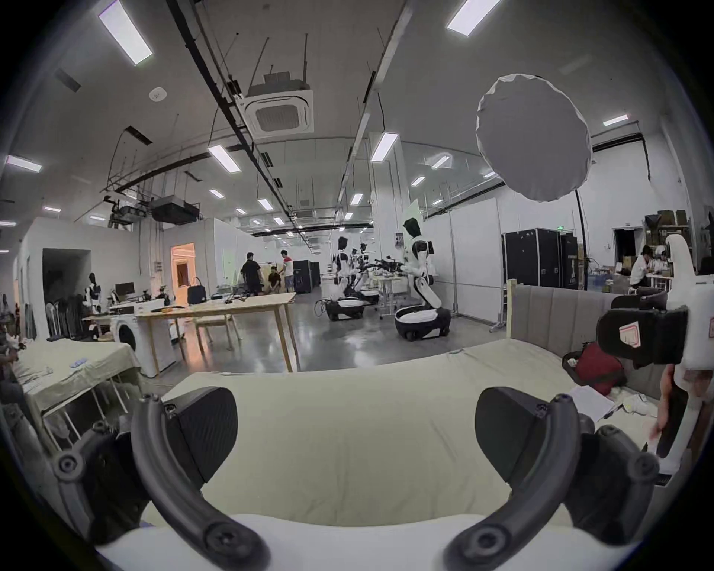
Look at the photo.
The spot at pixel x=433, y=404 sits 2.2 ft from the camera.
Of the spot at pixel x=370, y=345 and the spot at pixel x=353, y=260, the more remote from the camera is the spot at pixel x=353, y=260.
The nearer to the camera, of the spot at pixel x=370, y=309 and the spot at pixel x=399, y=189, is the spot at pixel x=370, y=309.
